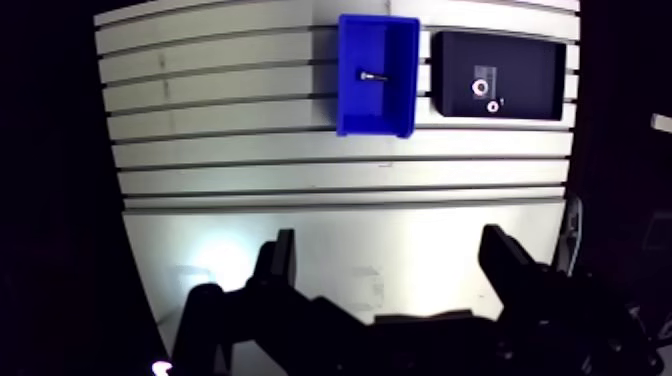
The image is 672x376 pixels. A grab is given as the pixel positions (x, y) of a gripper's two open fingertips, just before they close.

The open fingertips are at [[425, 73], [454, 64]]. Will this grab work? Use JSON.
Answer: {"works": true}

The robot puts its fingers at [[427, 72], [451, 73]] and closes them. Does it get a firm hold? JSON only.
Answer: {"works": true}

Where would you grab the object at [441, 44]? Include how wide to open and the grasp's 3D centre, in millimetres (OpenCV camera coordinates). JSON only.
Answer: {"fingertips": [[425, 68], [453, 72]], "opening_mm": 44, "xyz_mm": [172, -177, 523]}

